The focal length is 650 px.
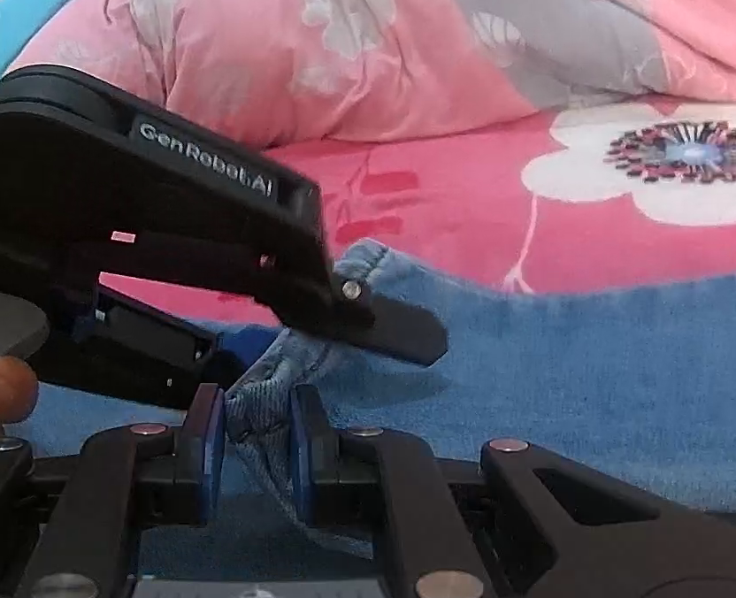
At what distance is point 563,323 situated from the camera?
0.738 feet

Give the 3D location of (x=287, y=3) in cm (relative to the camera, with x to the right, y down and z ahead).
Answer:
(-6.4, -25.3, 52.7)

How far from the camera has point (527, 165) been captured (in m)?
0.468

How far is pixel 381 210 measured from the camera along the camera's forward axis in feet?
1.459

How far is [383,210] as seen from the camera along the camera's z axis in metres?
0.447

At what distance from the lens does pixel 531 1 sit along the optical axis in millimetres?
480

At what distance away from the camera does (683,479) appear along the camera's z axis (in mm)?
165

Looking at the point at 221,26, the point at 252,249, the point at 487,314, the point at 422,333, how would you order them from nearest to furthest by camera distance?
the point at 252,249
the point at 422,333
the point at 487,314
the point at 221,26

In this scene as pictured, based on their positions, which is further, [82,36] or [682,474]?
[82,36]

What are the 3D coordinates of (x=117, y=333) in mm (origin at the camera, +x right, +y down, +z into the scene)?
(-80, 12, 202)

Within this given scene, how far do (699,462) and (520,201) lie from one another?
269 mm

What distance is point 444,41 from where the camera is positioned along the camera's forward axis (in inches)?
20.05

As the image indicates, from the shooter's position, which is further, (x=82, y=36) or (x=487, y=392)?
(x=82, y=36)

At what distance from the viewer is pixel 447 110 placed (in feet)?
1.762

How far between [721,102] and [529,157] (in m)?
0.190

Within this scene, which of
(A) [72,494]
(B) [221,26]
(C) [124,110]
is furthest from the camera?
(B) [221,26]

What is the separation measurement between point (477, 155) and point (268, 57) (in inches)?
7.70

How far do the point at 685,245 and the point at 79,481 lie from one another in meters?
0.320

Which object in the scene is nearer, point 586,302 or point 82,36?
point 586,302

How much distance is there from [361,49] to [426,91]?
0.066m

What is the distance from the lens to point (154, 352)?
0.683ft

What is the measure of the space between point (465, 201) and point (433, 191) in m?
0.037

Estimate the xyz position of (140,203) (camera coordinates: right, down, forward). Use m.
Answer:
(-0.052, -0.022, 0.143)
